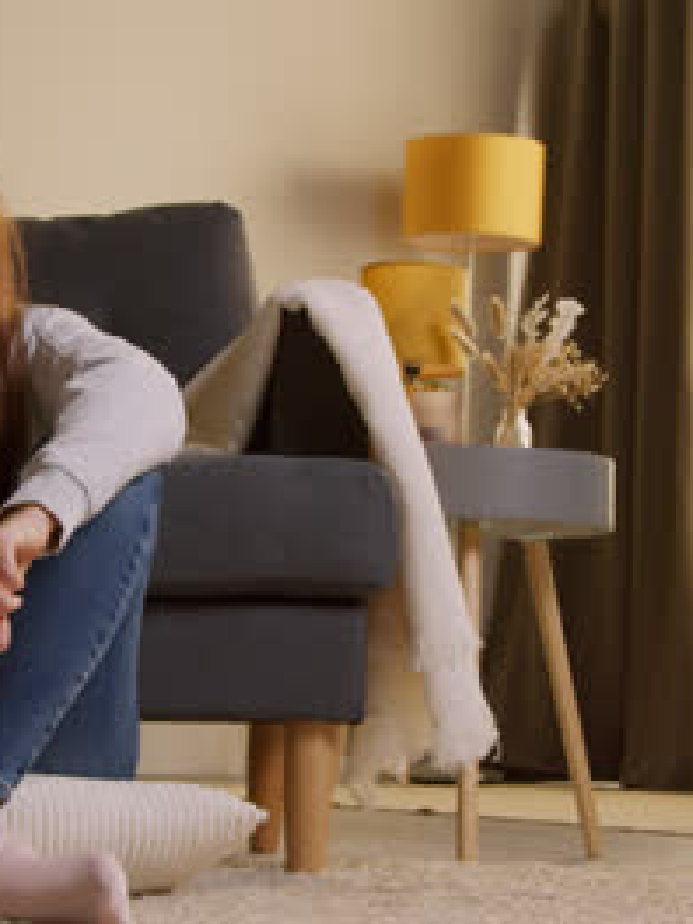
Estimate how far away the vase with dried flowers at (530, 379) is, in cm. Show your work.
Opposite edges: (488, 308), (532, 440)
Physical size ≈ 20.4 cm
Apparent size = √((532 - 488)² + (440 - 308)²) = 139 px
Focal length ≈ 1750 px
Distance = focal length × physical size / apparent size = 1750 × 20.4 / 139 = 256.8 cm
